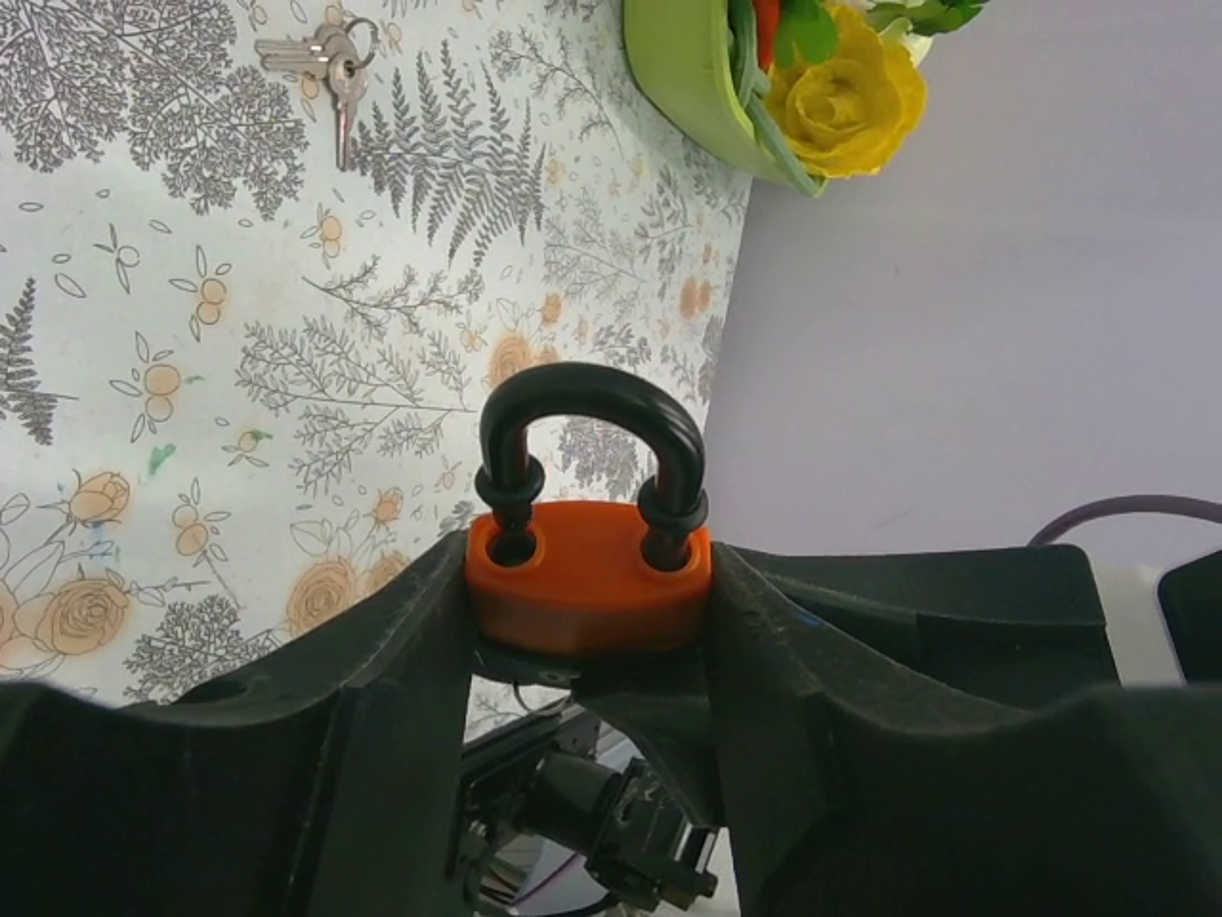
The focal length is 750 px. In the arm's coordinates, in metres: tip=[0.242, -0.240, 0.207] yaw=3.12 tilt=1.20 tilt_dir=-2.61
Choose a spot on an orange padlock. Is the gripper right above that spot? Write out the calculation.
Orange padlock: pixel (587, 574)
Going straight down, the gripper lands at: (30, 433)
Gap right in the image: about -0.020 m (measured in the arm's xy plane; from this camera angle, the point appears right of the landing spot)
Gap up in the image: about 0.008 m (measured in the arm's xy plane; from this camera angle, the point appears below the landing spot)
Image right, in the arm's axes = (cos(yaw), sin(yaw)) = (cos(3.12), sin(3.12)) = (-1.000, 0.022)
Image up, in the arm's axes = (-sin(yaw), cos(yaw)) = (-0.022, -1.000)
Move = gap right * image right + gap up * image up = -0.020 * (-1.000, 0.022) + 0.008 * (-0.022, -1.000) = (0.020, -0.008) m
New position = tip + move = (0.242, -0.240) + (0.020, -0.008) = (0.262, -0.248) m
Length of the move = sqrt(0.020^2 + (-0.008)^2) = 0.022 m
Lined up (within 0.02 m)? 0.022 >= 0.02, so no
